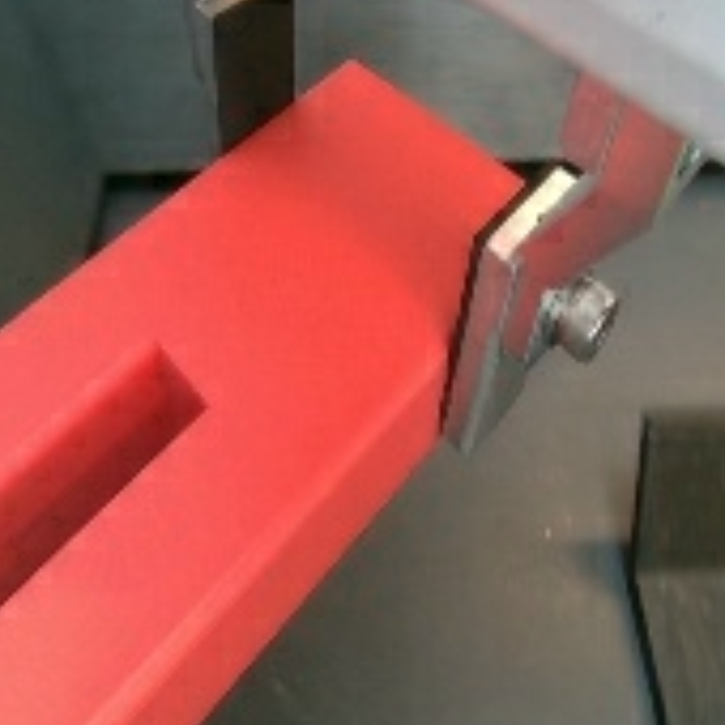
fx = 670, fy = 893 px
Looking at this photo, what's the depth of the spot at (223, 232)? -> about 146 millimetres
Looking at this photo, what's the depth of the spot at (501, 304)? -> about 121 millimetres
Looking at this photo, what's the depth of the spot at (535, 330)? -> about 121 millimetres
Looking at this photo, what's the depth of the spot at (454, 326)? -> about 137 millimetres
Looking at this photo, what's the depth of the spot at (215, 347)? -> about 130 millimetres
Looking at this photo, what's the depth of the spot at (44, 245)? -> about 261 millimetres
